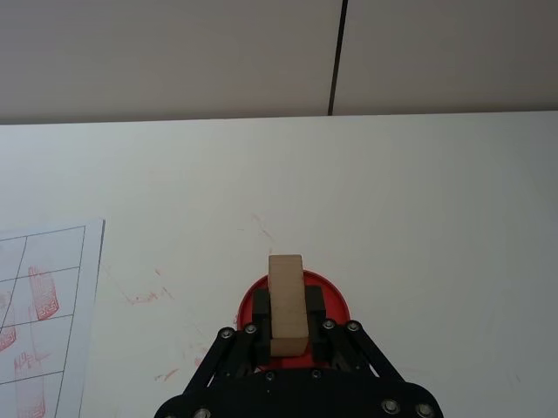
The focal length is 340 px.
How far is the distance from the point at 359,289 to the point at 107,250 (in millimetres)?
172

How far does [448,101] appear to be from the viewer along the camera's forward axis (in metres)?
0.321

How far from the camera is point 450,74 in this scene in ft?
0.985

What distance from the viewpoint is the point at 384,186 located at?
0.884 feet

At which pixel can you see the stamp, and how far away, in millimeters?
(284, 291), 169 millimeters

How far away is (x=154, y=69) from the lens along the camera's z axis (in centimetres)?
29.0

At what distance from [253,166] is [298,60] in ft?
0.322

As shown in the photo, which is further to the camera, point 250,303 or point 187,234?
point 187,234

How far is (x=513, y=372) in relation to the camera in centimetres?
19.6

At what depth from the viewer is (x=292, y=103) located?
31.7 centimetres

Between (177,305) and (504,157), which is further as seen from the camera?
(504,157)

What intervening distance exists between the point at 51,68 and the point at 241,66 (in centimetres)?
16.0

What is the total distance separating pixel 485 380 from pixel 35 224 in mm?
310

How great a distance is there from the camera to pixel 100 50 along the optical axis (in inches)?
10.88

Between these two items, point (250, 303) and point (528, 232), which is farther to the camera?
point (528, 232)

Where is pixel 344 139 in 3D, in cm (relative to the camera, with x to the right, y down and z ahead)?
(5.7, -6.0, 29.7)

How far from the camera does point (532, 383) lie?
0.633 feet

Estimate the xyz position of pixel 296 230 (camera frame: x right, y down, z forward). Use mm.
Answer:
(13, 15, 246)
